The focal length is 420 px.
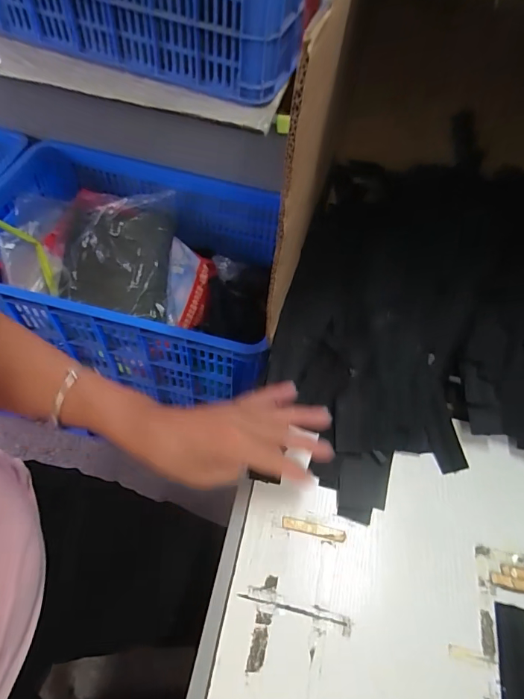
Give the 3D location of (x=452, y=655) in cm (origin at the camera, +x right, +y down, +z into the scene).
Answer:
(15.8, 25.3, 33.1)

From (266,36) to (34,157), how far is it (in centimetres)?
52.9

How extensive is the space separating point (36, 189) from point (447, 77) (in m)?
0.808

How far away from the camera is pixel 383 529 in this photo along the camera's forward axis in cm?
38.3

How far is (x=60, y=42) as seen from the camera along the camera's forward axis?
2.725 feet

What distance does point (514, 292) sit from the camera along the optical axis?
505mm

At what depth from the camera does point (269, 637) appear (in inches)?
12.91

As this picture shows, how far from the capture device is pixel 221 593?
1.135 ft

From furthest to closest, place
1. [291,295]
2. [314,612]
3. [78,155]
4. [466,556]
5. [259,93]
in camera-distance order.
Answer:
[78,155]
[259,93]
[291,295]
[466,556]
[314,612]

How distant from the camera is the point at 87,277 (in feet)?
2.804

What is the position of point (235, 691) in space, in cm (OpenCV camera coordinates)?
(-2.0, 26.1, 30.5)

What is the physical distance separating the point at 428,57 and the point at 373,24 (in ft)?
0.362

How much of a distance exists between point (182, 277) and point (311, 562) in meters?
0.719

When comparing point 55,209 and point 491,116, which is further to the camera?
point 55,209

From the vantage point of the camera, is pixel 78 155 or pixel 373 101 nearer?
pixel 373 101

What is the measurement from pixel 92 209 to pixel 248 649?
0.893m

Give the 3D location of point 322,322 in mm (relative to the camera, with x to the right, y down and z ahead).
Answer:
(67, -28, 474)

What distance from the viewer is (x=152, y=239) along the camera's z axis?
2.932 ft

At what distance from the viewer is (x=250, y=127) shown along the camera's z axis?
0.764m

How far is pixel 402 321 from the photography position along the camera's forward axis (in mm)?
470

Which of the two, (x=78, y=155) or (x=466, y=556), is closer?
(x=466, y=556)

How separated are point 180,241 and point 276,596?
0.812m

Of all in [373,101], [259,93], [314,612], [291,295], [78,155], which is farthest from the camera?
[78,155]
